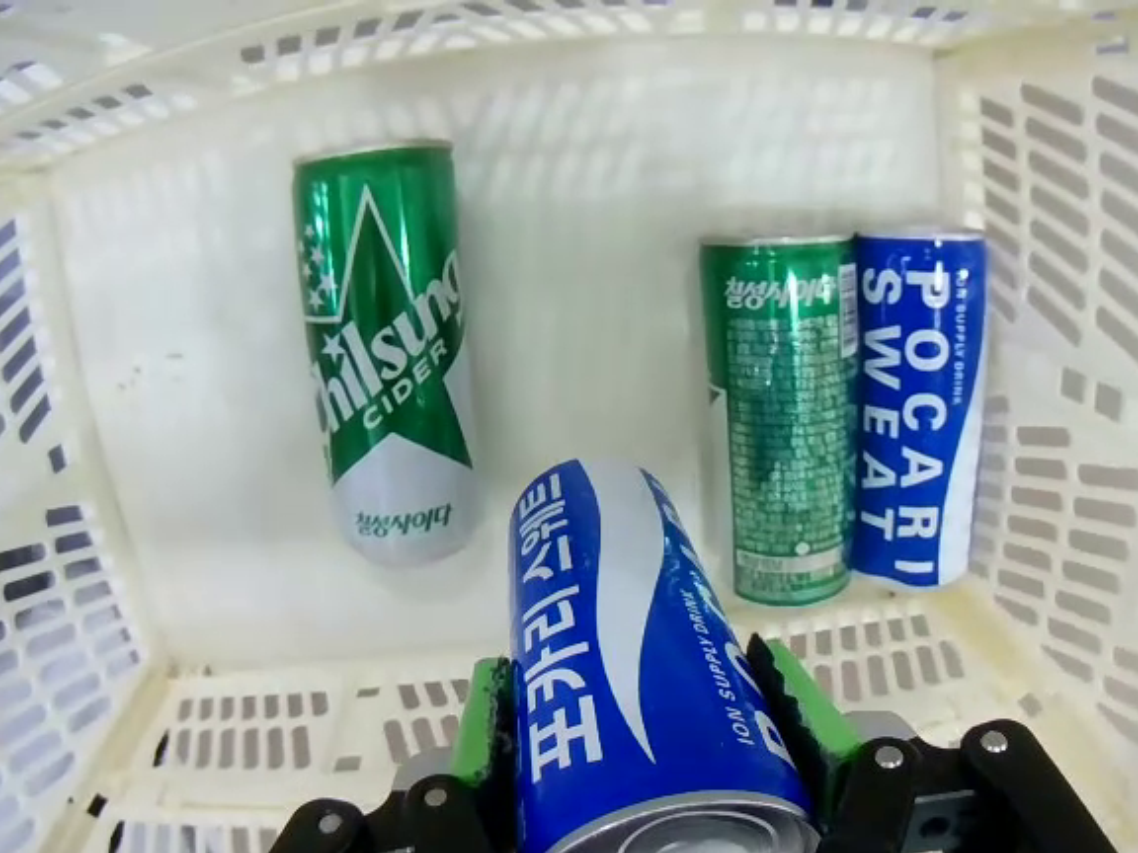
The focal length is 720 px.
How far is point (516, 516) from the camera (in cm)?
20.7
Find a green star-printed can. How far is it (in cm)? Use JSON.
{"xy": [386, 356], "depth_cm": 20.3}
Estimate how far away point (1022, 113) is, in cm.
18.9
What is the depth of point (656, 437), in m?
0.28
